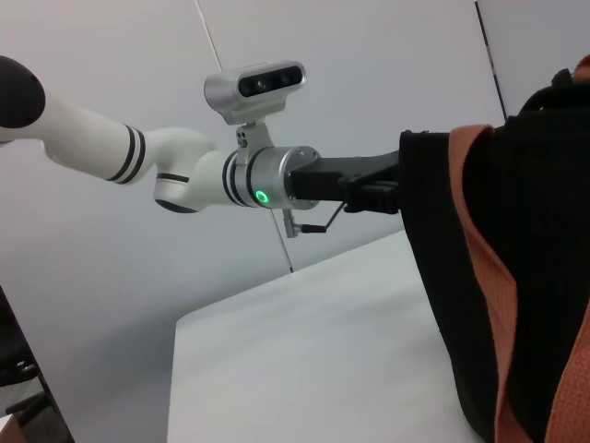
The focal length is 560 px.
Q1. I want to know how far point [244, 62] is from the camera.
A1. Roughly 83.4 centimeters.

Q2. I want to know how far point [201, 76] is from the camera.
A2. Roughly 82.4 centimeters.

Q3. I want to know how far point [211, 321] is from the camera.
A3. Roughly 77.4 centimeters.

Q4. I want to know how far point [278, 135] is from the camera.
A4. Roughly 85.9 centimeters.

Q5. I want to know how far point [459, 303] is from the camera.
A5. Roughly 27.9 centimeters.

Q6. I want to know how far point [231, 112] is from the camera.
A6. Roughly 51.6 centimeters.

